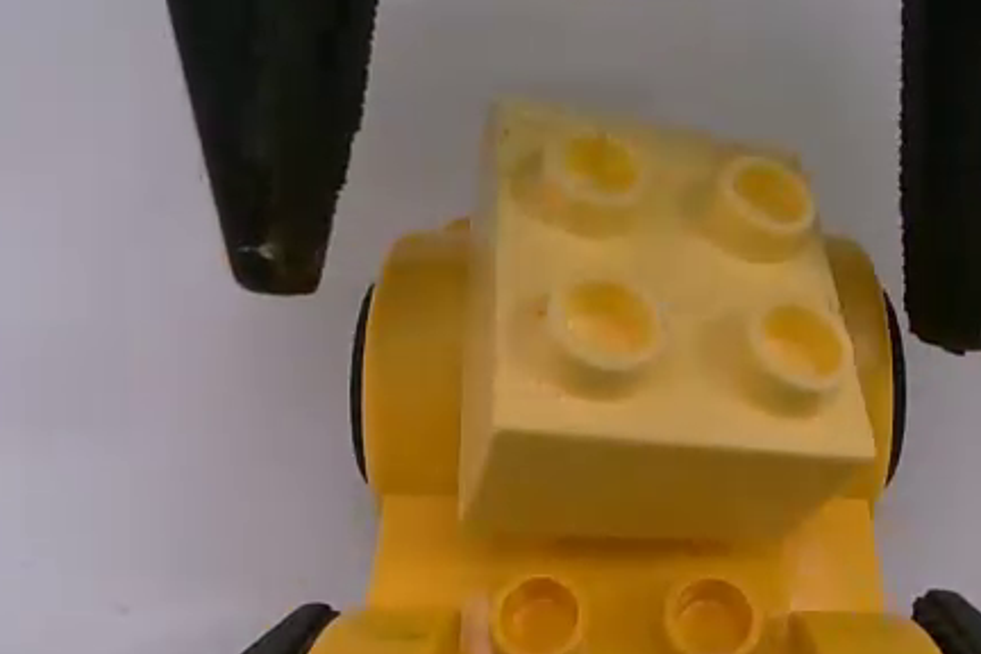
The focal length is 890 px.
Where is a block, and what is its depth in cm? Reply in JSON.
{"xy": [659, 387], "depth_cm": 7.4}
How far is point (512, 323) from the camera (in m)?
0.073
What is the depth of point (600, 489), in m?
0.077
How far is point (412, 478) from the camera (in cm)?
9.2
